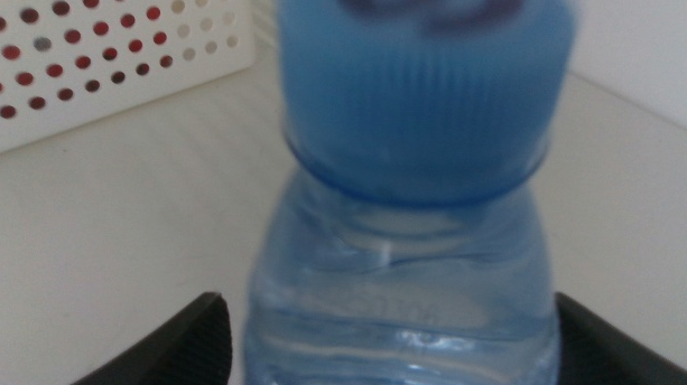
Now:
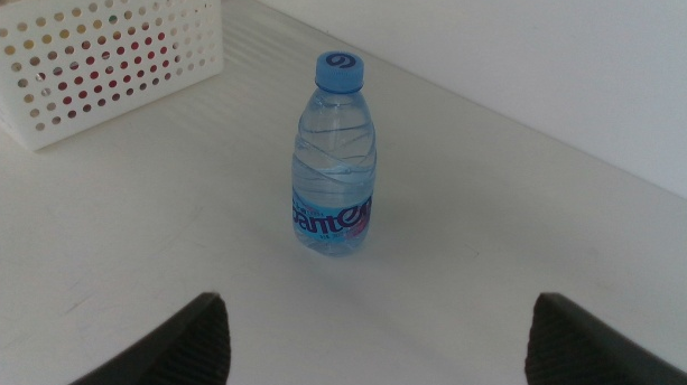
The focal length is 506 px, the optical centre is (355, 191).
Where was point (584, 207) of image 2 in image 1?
out of view
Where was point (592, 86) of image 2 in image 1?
out of view
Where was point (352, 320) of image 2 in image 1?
out of view
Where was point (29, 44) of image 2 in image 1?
out of view
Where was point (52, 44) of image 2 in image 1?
out of view
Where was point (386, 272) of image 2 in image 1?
out of view
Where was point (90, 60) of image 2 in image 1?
out of view
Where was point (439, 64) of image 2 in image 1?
[652, 59]
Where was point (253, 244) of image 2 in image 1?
out of view
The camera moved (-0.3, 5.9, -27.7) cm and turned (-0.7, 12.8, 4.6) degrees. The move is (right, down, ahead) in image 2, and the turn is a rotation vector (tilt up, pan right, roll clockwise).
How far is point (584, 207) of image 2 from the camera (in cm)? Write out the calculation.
Match in image 1: out of view, so can't triangulate
Estimated depth ≈ 48.4 cm
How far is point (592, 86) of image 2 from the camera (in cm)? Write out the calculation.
Match in image 1: out of view, so can't triangulate
Estimated depth ≈ 50.0 cm
